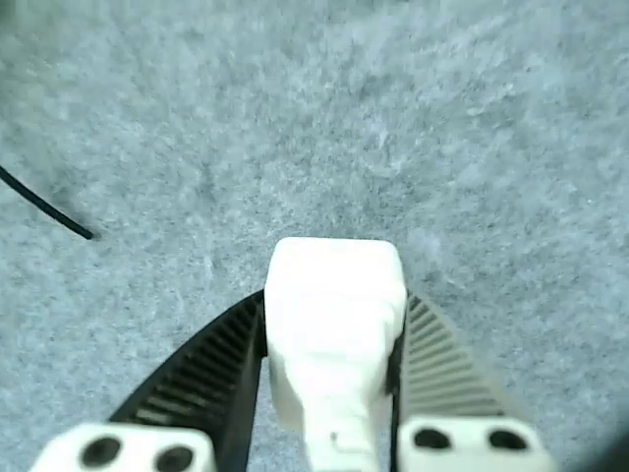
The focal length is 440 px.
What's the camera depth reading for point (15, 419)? 23.5 cm.
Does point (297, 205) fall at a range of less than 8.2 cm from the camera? No.
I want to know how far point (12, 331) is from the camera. 20.4 cm.
